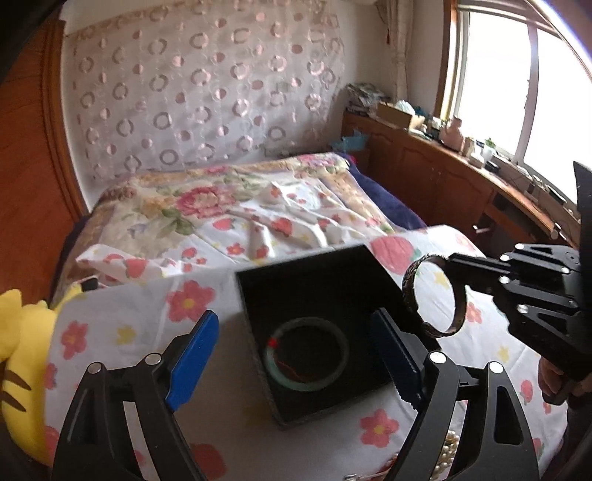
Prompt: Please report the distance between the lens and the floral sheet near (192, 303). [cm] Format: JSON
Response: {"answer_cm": 22.1}

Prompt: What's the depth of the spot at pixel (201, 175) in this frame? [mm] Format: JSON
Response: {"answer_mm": 1076}

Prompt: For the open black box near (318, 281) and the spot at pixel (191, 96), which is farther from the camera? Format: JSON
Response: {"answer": "spot at pixel (191, 96)"}

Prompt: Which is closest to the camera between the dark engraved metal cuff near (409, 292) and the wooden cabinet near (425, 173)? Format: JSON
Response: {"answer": "dark engraved metal cuff"}

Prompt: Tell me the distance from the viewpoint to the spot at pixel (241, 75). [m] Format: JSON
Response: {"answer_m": 1.338}

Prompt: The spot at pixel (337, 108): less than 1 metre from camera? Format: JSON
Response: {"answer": false}

